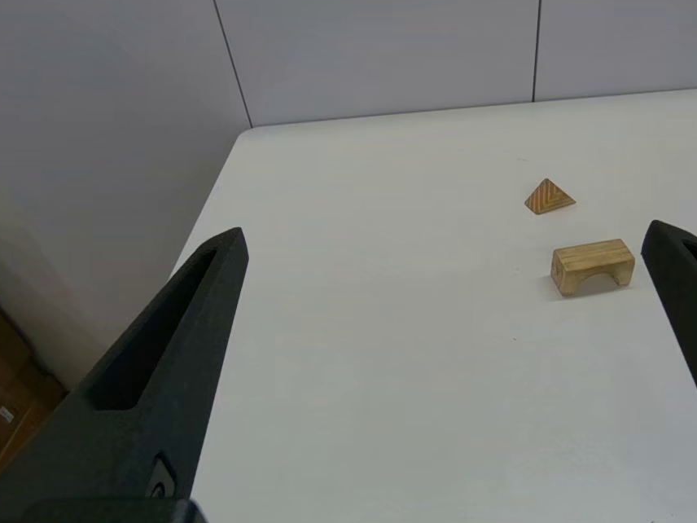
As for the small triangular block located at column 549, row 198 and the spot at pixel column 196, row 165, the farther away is the spot at pixel column 196, row 165.
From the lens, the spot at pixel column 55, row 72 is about 74.7 cm away.
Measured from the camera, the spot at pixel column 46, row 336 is 118.1 cm away.
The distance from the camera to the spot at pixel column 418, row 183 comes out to 58.8 cm.
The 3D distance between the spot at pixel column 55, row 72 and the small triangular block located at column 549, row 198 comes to 66.0 cm.
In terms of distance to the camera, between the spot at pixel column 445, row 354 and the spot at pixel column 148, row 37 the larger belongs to the spot at pixel column 148, row 37.
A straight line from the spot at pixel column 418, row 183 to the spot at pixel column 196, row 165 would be 39.0 cm long.
